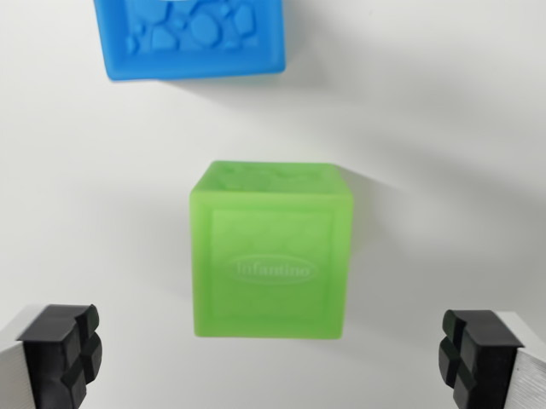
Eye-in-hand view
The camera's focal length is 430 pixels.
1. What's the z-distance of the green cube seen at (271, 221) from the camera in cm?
Approximately 14.3 centimetres.
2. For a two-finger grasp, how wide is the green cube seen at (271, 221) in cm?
Approximately 5.3 centimetres.
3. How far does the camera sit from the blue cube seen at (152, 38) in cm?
Approximately 12.9 centimetres.
